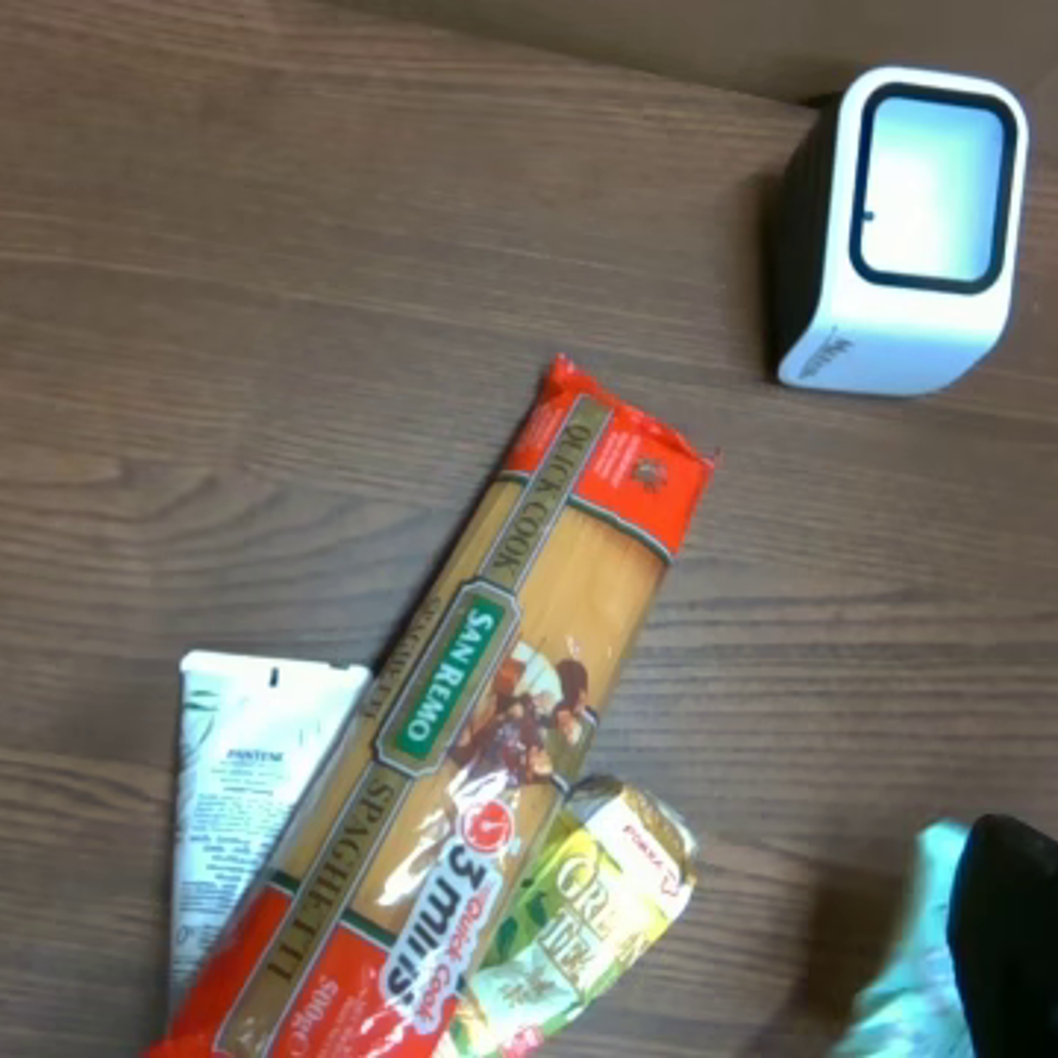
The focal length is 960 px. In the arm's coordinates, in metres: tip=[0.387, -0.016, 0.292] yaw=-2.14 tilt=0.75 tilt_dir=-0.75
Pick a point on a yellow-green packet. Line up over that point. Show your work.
Yellow-green packet: at (603, 891)
Going straight down, the gripper lands at: (317, 822)
Error right in the image ≈ 0.105 m
Error up in the image ≈ -0.024 m
Image right, in the arm's axes = (cos(yaw), sin(yaw)) = (cos(-2.14), sin(-2.14)) = (-0.539, -0.842)
Image up, in the arm's axes = (-sin(yaw), cos(yaw)) = (0.842, -0.539)
Move = error right · image right + error up · image up = 0.105 · (-0.539, -0.842) + (-0.024) · (0.842, -0.539) = (-0.077, -0.075) m
New position = tip + move = (0.387, -0.016) + (-0.077, -0.075) = (0.310, -0.091) m
Length of the move = √((-0.077)² + (-0.075)²) = 0.107 m
Lined up before the move (within 0.02 m)? 0.107 ≥ 0.02, so no
